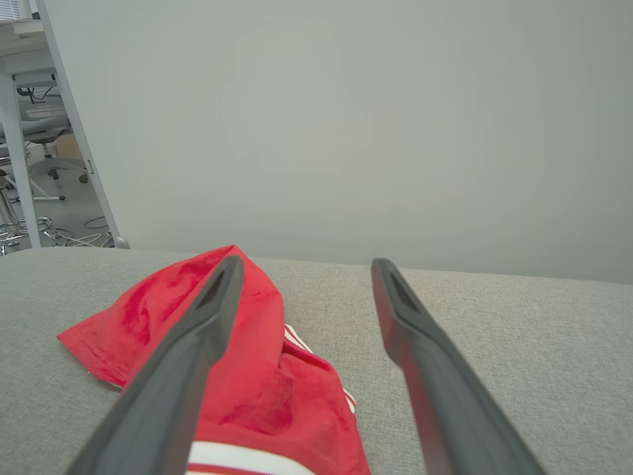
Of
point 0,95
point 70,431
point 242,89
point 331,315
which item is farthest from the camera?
point 0,95

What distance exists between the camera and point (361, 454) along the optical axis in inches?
8.03

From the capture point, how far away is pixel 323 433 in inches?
7.44

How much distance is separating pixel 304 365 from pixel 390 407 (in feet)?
0.240

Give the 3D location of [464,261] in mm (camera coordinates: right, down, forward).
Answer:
(282, 46, 636)

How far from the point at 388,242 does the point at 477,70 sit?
325 mm

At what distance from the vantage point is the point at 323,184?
2.100 ft

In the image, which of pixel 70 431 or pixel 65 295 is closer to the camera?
pixel 70 431

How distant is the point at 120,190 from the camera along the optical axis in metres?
0.789

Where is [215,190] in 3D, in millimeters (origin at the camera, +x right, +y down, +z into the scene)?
(-228, -106, 712)

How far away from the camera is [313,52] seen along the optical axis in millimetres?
538

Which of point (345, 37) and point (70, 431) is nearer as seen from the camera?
point (70, 431)

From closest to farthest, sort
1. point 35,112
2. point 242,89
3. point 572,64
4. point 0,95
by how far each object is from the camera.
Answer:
point 572,64 < point 242,89 < point 0,95 < point 35,112

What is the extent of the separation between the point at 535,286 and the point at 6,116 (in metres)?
1.468

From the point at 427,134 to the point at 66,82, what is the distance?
2.586ft

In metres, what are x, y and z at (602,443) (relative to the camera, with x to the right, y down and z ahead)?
(0.195, 0.140, 0.222)

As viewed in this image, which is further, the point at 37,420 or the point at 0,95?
the point at 0,95

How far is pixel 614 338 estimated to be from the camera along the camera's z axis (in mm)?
317

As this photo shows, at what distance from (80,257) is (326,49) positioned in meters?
0.535

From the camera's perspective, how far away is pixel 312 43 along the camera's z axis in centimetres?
53.3

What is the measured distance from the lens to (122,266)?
1.517ft

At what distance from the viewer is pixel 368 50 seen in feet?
1.704

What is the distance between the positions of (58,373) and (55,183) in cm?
296.6
